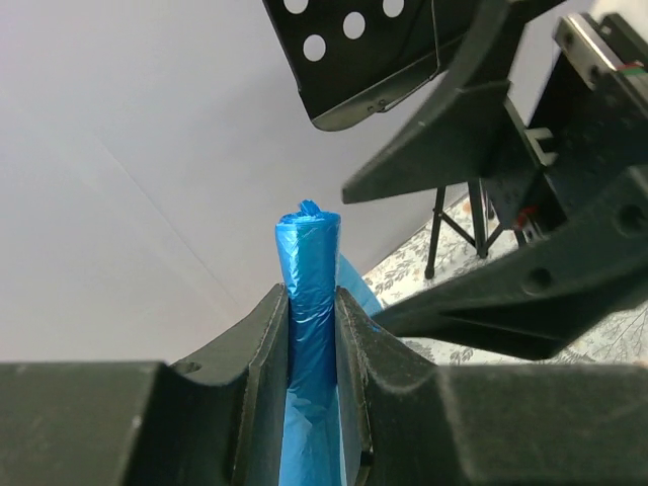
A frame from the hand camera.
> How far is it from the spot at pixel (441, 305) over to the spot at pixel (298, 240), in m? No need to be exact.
0.07 metres
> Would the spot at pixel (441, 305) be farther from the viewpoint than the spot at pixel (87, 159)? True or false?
False
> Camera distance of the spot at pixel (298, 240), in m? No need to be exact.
0.12 metres
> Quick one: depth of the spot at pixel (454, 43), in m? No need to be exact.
0.39 metres
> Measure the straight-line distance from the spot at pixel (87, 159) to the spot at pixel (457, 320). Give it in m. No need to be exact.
0.50 metres
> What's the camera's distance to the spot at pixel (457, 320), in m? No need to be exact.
0.16 metres
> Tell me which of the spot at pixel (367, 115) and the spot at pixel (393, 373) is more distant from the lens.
The spot at pixel (367, 115)
